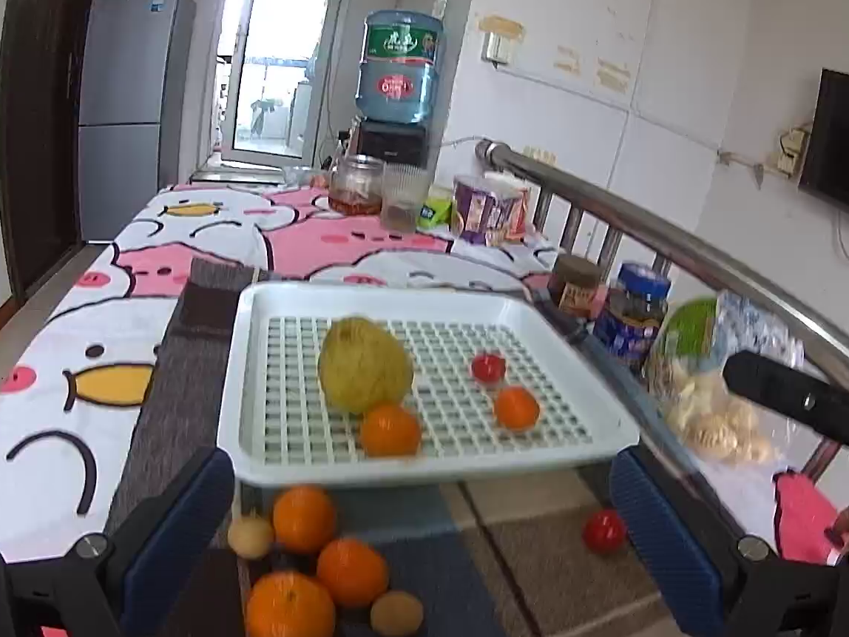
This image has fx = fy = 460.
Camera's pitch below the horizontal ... 27°
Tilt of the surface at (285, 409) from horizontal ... 1°
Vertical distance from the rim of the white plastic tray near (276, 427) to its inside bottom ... 1.1 inches
